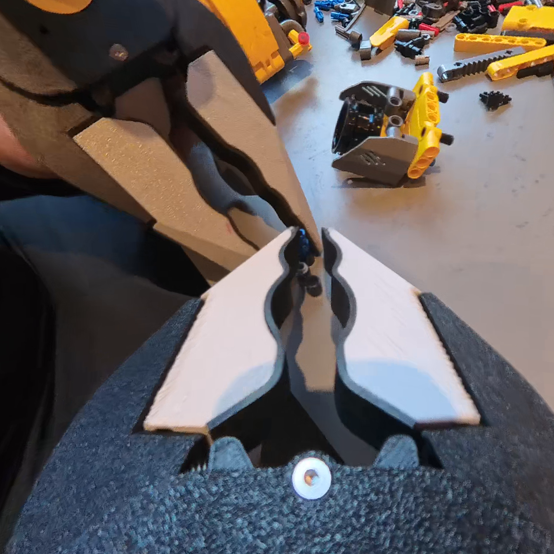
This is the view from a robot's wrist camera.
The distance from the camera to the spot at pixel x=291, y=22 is 22.4 cm.
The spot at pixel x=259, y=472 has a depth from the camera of 5.4 cm.
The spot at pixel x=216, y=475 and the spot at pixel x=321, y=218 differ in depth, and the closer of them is the spot at pixel x=216, y=475.
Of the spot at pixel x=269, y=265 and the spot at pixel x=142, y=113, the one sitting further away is the spot at pixel x=142, y=113.
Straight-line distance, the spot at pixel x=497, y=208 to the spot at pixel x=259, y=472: 17.0 cm.
